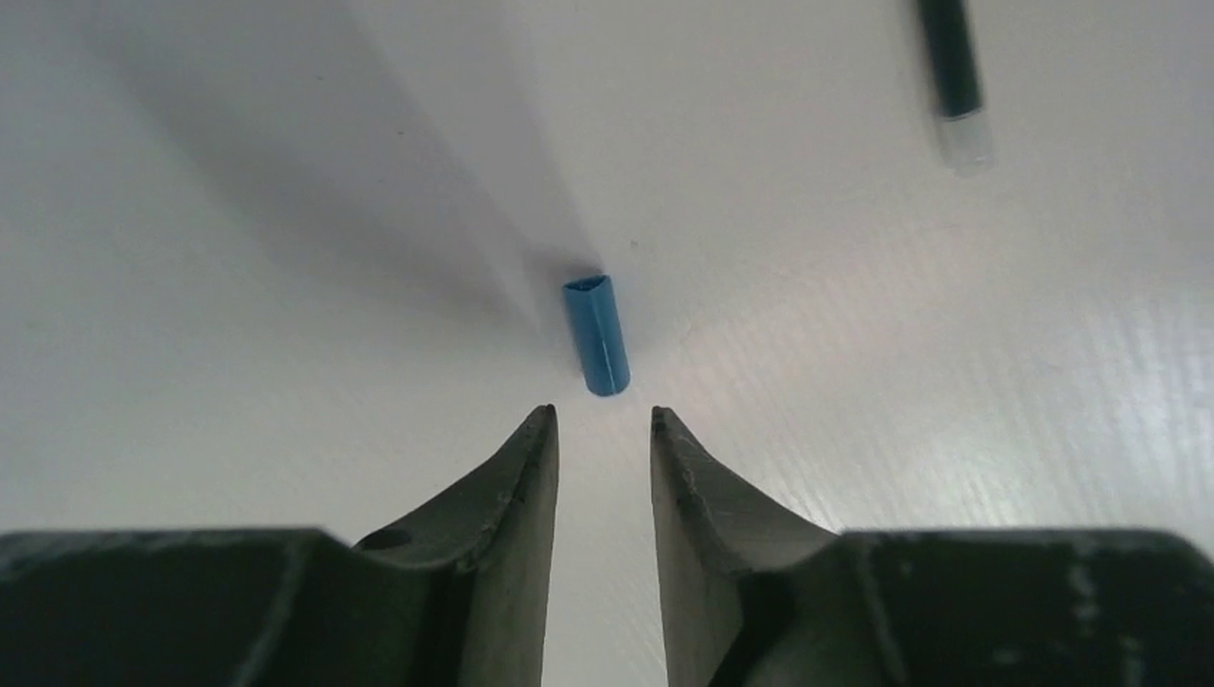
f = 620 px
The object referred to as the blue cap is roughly 3.3 centimetres long.
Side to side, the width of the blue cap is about 1.2 centimetres.
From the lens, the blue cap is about 15.6 centimetres away.
